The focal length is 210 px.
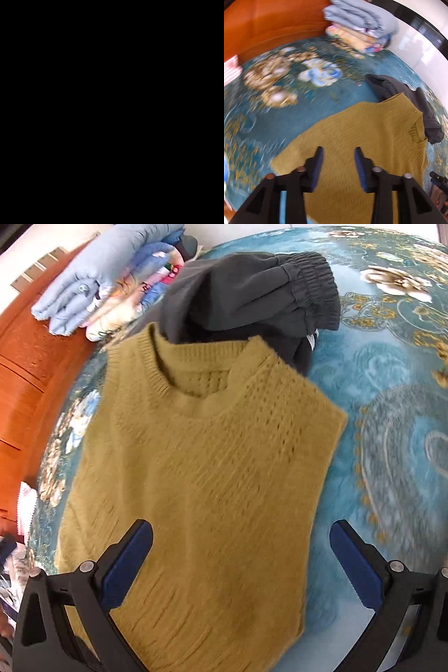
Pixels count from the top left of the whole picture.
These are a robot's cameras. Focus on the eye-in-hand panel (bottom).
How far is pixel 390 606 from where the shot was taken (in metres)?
0.034

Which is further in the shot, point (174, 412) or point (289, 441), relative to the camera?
point (174, 412)

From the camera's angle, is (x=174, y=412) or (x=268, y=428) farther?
(x=174, y=412)

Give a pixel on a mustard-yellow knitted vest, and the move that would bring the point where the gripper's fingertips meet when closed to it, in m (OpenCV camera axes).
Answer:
[203,485], offset (-0.031, -0.008, 0.078)

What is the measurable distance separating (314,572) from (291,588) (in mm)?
22

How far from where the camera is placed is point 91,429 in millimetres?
334

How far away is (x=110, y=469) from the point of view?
0.964ft

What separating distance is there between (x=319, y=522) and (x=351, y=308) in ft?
0.983

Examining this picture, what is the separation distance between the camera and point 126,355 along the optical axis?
0.264 m

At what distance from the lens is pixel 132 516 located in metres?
0.244

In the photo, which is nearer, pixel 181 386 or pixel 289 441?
pixel 289 441

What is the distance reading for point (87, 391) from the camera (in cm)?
58.1

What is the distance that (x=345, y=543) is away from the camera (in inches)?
3.12

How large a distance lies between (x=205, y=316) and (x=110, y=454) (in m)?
0.241

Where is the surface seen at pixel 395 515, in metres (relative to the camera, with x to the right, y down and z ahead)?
(0.133, 0.051, 0.120)

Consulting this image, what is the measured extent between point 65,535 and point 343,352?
0.559 meters

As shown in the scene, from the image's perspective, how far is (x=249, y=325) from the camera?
0.670 feet

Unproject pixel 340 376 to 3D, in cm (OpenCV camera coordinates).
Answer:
(12.1, -7.8, 19.2)

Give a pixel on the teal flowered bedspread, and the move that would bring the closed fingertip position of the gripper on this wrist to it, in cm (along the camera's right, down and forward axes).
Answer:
[413, 417], offset (16.4, -7.8, 1.1)
